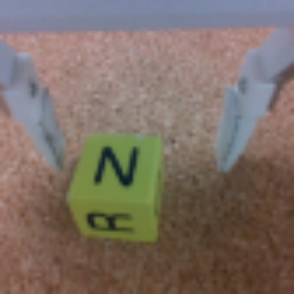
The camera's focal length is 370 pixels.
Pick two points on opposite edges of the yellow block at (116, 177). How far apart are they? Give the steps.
True size ≈ 4.4 cm
Edges: (111, 234), (121, 133)
Apparent size = √((121 − 111)² + (234 − 133)²) = 101 px
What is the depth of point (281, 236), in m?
0.164
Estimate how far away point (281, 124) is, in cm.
20.7
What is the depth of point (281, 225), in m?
0.167
